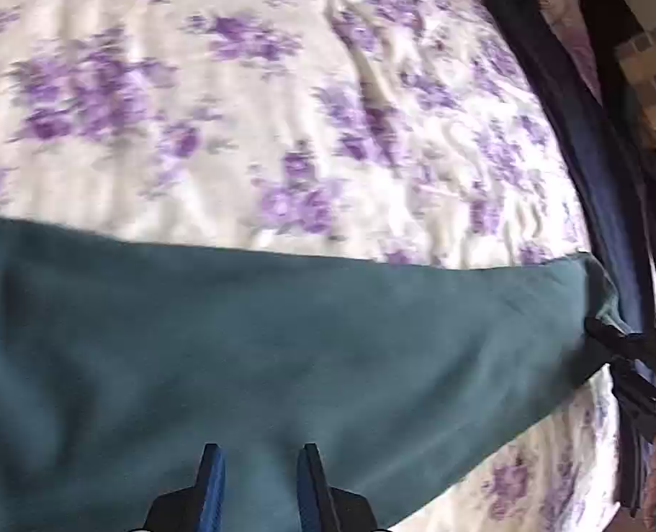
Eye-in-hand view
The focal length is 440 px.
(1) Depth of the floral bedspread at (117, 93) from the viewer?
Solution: approximately 7 inches
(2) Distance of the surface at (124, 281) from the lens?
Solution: approximately 6 inches
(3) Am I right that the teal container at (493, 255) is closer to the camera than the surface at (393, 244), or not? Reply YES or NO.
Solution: can't see any teal container
